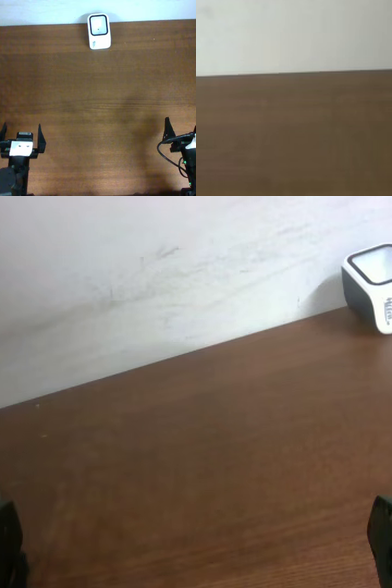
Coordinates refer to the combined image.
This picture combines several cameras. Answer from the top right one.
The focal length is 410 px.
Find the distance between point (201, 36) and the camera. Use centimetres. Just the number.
60.1
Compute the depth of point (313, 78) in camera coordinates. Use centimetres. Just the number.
61.4
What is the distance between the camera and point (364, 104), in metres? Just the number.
0.539
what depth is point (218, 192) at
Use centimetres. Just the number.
38.0
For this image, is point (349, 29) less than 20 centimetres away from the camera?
Nope.
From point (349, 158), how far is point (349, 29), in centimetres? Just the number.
23.9
